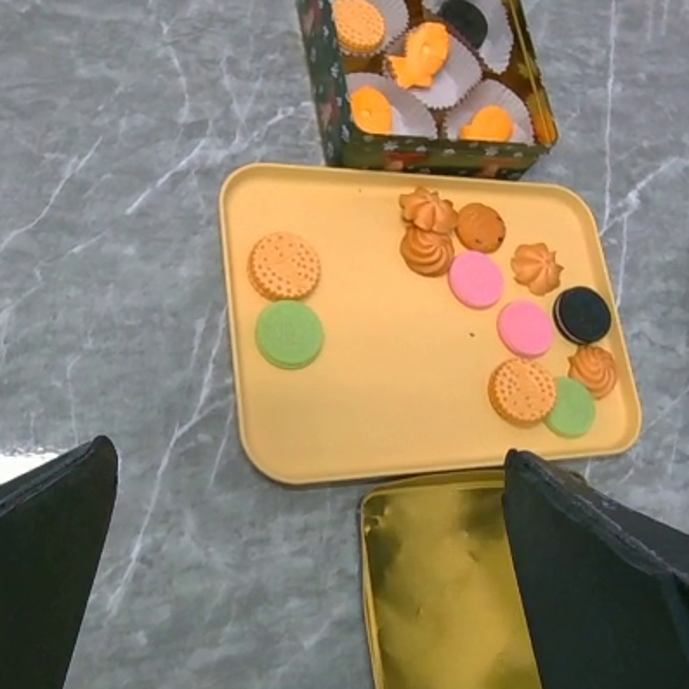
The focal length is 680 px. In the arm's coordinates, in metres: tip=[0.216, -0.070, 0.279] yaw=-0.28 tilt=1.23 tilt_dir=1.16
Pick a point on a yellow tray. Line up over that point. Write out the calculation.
Yellow tray: at (354, 412)
Spot straight below the gripper: (169, 552)
Gap right in the picture ~ 0.112 m
Gap up in the picture ~ 0.093 m
Picture right, in the arm's axes = (cos(yaw), sin(yaw)) = (cos(-0.28), sin(-0.28)) = (0.961, -0.276)
Picture up, in the arm's axes = (-sin(yaw), cos(yaw)) = (0.276, 0.961)
Move = gap right * picture right + gap up * picture up = 0.112 * (0.961, -0.276) + 0.093 * (0.276, 0.961) = (0.133, 0.058) m
Goal = tip + move = (0.216, -0.070) + (0.133, 0.058) = (0.349, -0.012) m
Distance to move = sqrt(0.133**2 + 0.058**2) = 0.145 m
Already lined up (within 0.02 m)? 0.145 >= 0.02, so no
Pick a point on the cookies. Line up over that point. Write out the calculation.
Cookies: at (476, 280)
Spot straight below the gripper: (169, 552)
Gap right in the picture ~ 0.203 m
Gap up in the picture ~ 0.201 m
Picture right, in the arm's axes = (cos(yaw), sin(yaw)) = (cos(-0.28), sin(-0.28)) = (0.961, -0.276)
Picture up, in the arm's axes = (-sin(yaw), cos(yaw)) = (0.276, 0.961)
Move = gap right * picture right + gap up * picture up = 0.203 * (0.961, -0.276) + 0.201 * (0.276, 0.961) = (0.251, 0.137) m
Goal = tip + move = (0.216, -0.070) + (0.251, 0.137) = (0.467, 0.067) m
Distance to move = sqrt(0.251**2 + 0.137**2) = 0.286 m
Already lined up (within 0.02 m)? 0.286 >= 0.02, so no
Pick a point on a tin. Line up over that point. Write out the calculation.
Tin: at (424, 153)
Spot straight below the gripper: (169, 552)
Gap right in the picture ~ 0.149 m
Gap up in the picture ~ 0.276 m
Picture right, in the arm's axes = (cos(yaw), sin(yaw)) = (cos(-0.28), sin(-0.28)) = (0.961, -0.276)
Picture up, in the arm's axes = (-sin(yaw), cos(yaw)) = (0.276, 0.961)
Move = gap right * picture right + gap up * picture up = 0.149 * (0.961, -0.276) + 0.276 * (0.276, 0.961) = (0.219, 0.224) m
Goal = tip + move = (0.216, -0.070) + (0.219, 0.224) = (0.435, 0.154) m
Distance to move = sqrt(0.219**2 + 0.224**2) = 0.313 m
Already lined up (within 0.02 m)? 0.313 >= 0.02, so no
